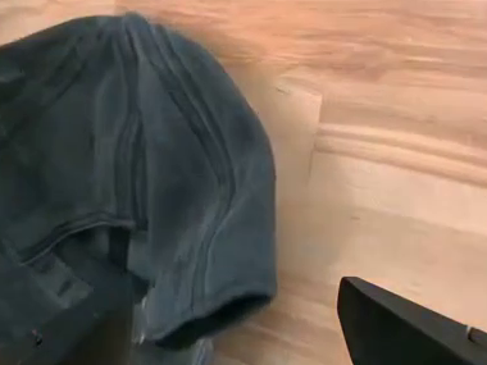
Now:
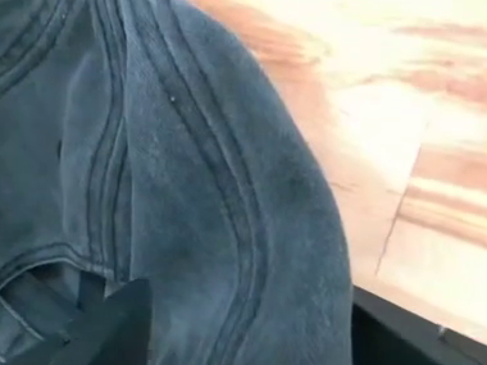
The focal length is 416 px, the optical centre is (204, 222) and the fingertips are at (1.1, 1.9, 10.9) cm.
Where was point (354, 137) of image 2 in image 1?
[282, 105]
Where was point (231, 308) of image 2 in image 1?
[213, 222]
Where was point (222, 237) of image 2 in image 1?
[205, 176]
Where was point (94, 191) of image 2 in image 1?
[119, 163]
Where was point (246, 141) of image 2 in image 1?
[217, 113]
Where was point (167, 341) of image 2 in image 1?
[176, 255]
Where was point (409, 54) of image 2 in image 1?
[308, 49]
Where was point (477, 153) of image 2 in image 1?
[353, 103]
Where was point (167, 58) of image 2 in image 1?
[164, 66]
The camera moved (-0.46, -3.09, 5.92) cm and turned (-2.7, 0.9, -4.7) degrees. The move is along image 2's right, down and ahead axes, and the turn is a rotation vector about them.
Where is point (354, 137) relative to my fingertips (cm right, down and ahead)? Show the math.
In image 1: (282, 105)
Lens distortion: small
With the camera's turn undone = (282, 105) rotated by (2.7, -0.9, 4.7) degrees = (287, 91)
Parallax in x = 287 - 354 = -67 px
Pixels from centre = 287 - 204 = 83 px
Depth = (focal length · move right - pixels from centre · move ahead) / parallax = (416 · (-0.46) - 83 · 5.92) / (-67) = (-191.36 - 491.36) / (-67) = -682.72 / (-67) = 10.2 cm
Right of the camera = (x - centre x) · depth / focal length = (354 - 204) · 10.2 / 416 = 3.7 cm
Down from the camera = (y - centre y) · depth / focal length = (137 - 222) · 10.2 / 416 = -2.1 cm
Offset = (right, down, depth) - fingertips = (3.7, -2.1, 10.2) - (1.1, 1.9, 10.9) = (2.6, -4.0, -0.7) cm
Between the fingers? no
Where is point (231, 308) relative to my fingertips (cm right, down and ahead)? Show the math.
In image 1: (213, 222)
Lens distortion: small
With the camera's turn undone = (213, 222) rotated by (2.7, -0.9, 4.7) degrees = (207, 203)
Parallax in y = 203 - 308 = -105 px
Pixels from centre = 203 - 222 = -19 px
Depth = (focal length · move down - pixels from centre · move ahead) / parallax = (416 · (-3.09) - (-19) · 5.92) / (-105) = (-1285.44 - (-112.48)) / (-105) = -1172.96 / (-105) = 11.2 cm
Right of the camera = (x - centre x) · depth / focal length = (231 - 204) · 11.2 / 416 = 0.7 cm
Down from the camera = (y - centre y) · depth / focal length = (308 - 222) · 11.2 / 416 = 2.3 cm
Offset = (right, down, depth) - fingertips = (0.7, 2.3, 11.2) - (1.1, 1.9, 10.9) = (-0.4, 0.4, 0.3) cm
Between the fingers? yes
